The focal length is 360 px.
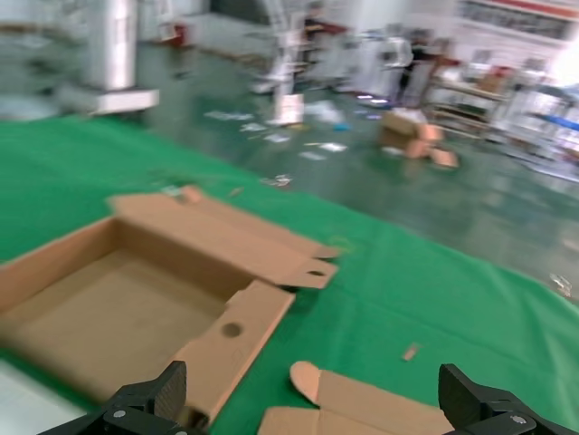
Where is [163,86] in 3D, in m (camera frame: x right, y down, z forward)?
(-1.546, -1.607, 4.253)

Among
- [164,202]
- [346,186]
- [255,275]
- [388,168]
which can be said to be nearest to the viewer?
[255,275]

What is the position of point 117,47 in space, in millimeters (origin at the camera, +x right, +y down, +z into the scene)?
(-1309, -1293, 2636)

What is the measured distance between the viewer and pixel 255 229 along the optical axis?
0.602 metres

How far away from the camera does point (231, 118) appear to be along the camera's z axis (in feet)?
12.347

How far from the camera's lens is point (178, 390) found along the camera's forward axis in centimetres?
13.8

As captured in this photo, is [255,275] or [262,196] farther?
[262,196]

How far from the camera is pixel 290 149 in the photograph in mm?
3405

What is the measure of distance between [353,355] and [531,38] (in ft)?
20.487

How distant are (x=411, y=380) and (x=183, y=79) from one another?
500.9 centimetres

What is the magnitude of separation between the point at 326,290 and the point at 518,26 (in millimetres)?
6203

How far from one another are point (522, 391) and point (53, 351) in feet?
1.675

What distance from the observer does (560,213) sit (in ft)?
11.207

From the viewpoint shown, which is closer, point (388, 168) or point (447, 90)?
point (388, 168)

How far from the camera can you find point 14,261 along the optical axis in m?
0.350

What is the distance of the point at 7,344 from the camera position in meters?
0.318

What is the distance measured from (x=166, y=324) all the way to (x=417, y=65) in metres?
5.699

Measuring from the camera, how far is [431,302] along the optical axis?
53.7cm

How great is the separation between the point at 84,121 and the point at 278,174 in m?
2.065

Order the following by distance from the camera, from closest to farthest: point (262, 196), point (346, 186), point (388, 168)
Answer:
1. point (262, 196)
2. point (346, 186)
3. point (388, 168)

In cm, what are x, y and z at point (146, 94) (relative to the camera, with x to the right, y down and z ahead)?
(-122.0, -105.1, 295.9)

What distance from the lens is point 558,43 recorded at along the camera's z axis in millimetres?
4840
